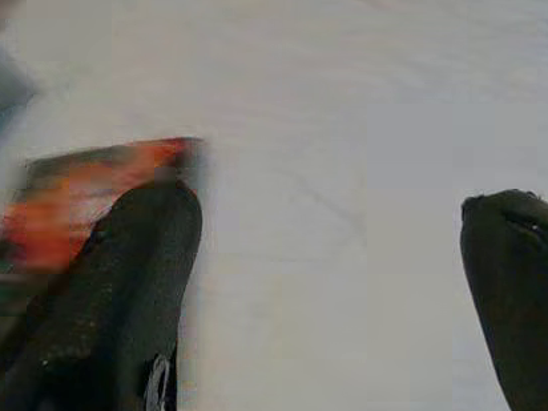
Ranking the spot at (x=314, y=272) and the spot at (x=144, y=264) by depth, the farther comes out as the spot at (x=314, y=272).
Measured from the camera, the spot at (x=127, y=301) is 7 centimeters away.
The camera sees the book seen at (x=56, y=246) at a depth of 37 centimeters.
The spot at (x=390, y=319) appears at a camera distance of 31 centimeters.
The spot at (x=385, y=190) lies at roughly 39 centimeters from the camera.
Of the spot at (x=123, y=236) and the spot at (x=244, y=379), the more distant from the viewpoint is the spot at (x=244, y=379).
